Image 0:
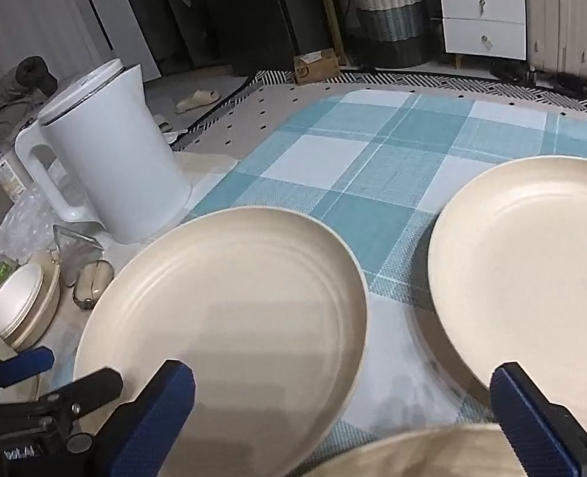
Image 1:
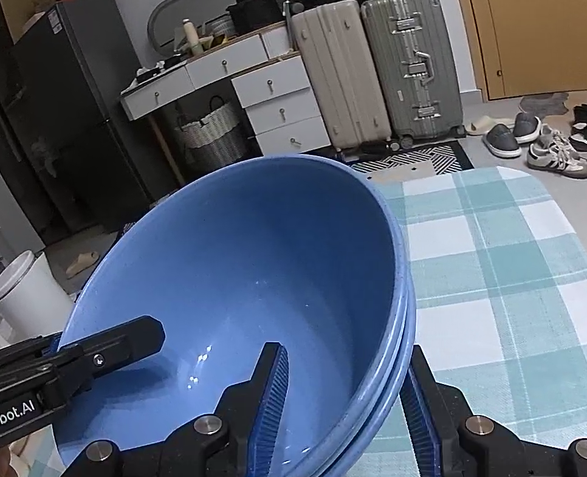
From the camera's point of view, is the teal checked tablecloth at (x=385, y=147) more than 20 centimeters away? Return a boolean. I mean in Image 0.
true
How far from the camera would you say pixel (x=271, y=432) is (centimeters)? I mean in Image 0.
17.8 centimeters
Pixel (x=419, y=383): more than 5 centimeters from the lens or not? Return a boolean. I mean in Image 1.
true
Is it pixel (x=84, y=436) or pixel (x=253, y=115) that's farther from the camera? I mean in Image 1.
pixel (x=253, y=115)
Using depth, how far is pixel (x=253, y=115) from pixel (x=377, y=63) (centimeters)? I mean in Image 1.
70.7 centimeters
